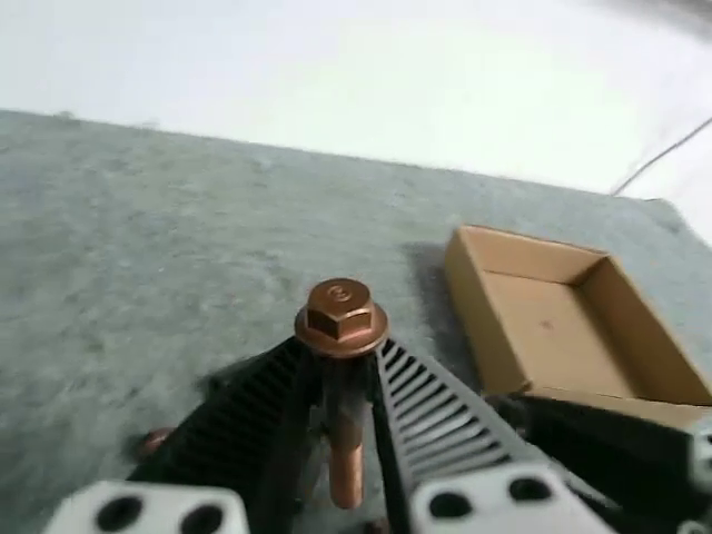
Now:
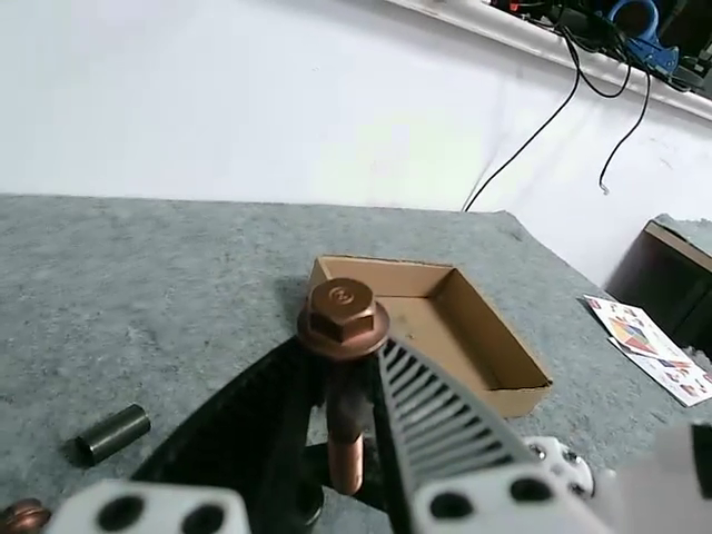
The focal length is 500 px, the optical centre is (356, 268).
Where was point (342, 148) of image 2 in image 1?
[488, 111]
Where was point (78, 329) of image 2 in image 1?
[218, 269]
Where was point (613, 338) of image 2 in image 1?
out of view
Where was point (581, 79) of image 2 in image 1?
out of view
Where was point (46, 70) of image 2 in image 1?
[208, 7]
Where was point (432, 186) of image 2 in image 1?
[581, 162]
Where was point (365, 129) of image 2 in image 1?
[518, 91]
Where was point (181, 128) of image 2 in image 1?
[328, 77]
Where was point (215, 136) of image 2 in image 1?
[360, 88]
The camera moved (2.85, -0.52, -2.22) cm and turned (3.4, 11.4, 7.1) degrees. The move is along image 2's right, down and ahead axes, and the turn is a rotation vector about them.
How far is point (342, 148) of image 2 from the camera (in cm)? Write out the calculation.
Same point in image 1: (488, 111)
Lens distortion: small
Without the rotation = (488, 111) rotated by (-3.4, -11.4, -7.1) degrees = (367, 139)
Shift in x = 367 - 342 = 25 px
Pixels from centre = 367 - 356 = 11 px
Depth = (focal length * move right - pixels from centre * move ahead) / shift = (500 * 2.85 - 11 * (-2.22)) / 25 = (1425 - (-24.42)) / 25 = 1449.42 / 25 = 58.0 cm
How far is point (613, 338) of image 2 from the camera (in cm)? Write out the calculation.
Same point in image 1: out of view, so can't triangulate
Estimated depth ~ 55.9 cm
